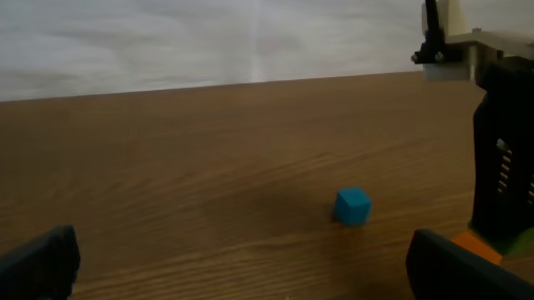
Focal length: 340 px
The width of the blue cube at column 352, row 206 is 3.5 centimeters.
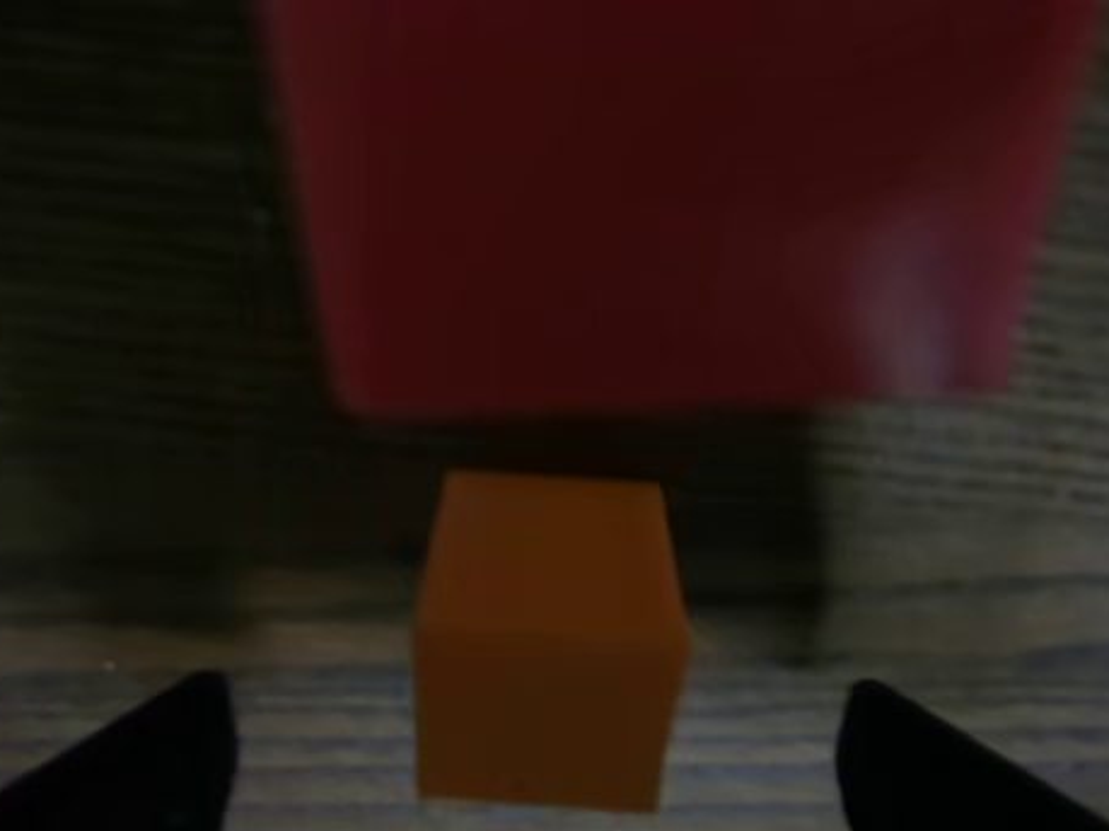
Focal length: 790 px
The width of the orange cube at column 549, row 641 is 2.5 centimeters.
